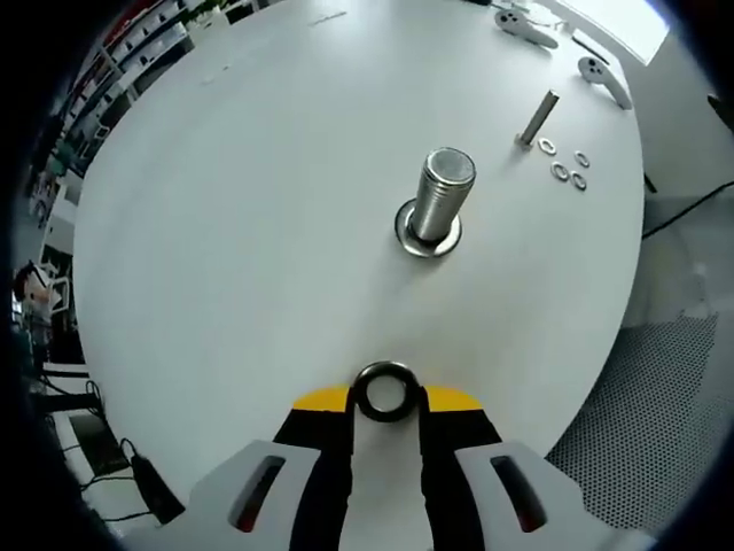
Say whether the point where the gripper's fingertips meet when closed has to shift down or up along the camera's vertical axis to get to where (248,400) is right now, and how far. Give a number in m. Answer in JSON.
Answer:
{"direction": "down", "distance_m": 0.026}

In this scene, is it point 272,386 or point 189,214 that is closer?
point 272,386

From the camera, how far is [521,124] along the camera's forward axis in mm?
161

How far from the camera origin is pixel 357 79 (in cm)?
17.6

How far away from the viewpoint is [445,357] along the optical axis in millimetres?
128

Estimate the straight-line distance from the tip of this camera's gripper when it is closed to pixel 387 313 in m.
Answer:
0.03

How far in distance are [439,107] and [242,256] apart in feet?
0.64

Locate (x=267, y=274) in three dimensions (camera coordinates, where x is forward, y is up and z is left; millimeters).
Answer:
(140, 3, 72)

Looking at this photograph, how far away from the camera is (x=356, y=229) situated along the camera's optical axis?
0.14 m

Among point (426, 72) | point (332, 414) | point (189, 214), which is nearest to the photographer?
point (332, 414)

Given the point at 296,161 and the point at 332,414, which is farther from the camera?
the point at 296,161

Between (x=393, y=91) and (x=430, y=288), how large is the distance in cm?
17.9

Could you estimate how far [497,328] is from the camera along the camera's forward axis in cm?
13.0

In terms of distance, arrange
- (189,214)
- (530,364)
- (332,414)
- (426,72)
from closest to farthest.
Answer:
(332,414) < (530,364) < (189,214) < (426,72)

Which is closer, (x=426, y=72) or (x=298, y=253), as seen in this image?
(x=298, y=253)

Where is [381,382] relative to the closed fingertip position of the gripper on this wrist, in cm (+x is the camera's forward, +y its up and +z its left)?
(0.2, -0.6, -0.2)

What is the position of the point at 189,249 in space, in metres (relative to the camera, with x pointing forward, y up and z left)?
(0.146, 0.024, 0.152)

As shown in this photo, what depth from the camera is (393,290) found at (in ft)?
0.45

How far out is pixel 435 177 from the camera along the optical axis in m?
0.08

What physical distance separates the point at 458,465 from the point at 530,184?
181 mm

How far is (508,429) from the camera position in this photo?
0.12 metres

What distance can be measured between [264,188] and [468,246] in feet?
0.48

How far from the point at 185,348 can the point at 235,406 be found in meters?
0.06

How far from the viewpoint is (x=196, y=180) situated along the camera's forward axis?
0.524ft

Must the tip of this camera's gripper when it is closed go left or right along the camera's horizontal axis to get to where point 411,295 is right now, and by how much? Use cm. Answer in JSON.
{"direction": "right", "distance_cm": 1.8}

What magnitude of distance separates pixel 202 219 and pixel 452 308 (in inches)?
7.66

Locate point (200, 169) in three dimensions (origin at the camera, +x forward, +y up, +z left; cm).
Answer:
(16.2, 10.4, 17.1)
